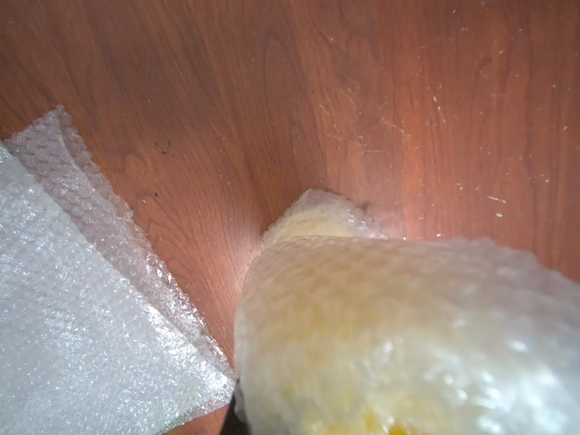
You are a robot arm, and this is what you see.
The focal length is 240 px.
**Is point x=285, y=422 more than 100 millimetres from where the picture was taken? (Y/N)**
N

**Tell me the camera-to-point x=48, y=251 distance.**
175 millimetres

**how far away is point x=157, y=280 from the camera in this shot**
209 millimetres

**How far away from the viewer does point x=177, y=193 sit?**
196 millimetres

